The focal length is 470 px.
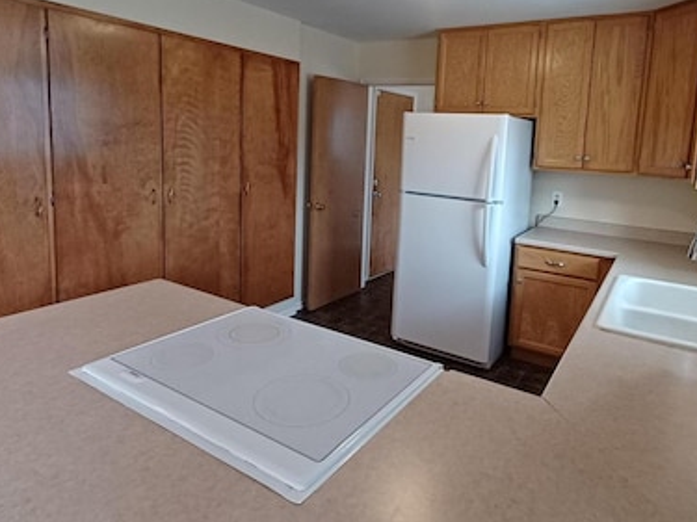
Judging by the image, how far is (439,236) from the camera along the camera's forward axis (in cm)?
305

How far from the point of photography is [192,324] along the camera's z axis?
59.0 inches

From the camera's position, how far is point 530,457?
35.3 inches

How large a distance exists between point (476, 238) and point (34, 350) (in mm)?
2261

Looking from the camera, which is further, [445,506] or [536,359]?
[536,359]

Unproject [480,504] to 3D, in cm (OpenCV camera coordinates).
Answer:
(22, 38, 79)

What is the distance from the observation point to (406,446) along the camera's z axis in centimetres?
93

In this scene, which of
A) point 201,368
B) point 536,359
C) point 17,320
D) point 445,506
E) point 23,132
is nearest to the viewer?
point 445,506

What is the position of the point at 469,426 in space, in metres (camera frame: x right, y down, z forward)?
(0.25, 0.33, 0.99)

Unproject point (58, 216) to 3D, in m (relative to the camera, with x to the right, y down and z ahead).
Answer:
(-1.39, -0.24, 2.40)

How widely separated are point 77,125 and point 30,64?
320 millimetres

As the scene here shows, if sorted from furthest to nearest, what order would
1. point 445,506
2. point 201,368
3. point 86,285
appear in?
1. point 86,285
2. point 201,368
3. point 445,506

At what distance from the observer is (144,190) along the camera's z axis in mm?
2704

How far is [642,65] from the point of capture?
254cm

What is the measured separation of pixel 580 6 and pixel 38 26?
283 centimetres

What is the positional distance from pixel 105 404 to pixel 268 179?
2.50 m

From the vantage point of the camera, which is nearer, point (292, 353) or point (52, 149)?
point (292, 353)

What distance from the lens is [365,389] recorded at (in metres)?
1.12

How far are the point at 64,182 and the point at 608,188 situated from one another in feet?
10.7

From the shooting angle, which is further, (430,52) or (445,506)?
(430,52)

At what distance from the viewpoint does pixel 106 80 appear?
7.93 ft

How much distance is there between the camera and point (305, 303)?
402 cm

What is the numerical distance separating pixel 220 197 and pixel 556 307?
7.41ft
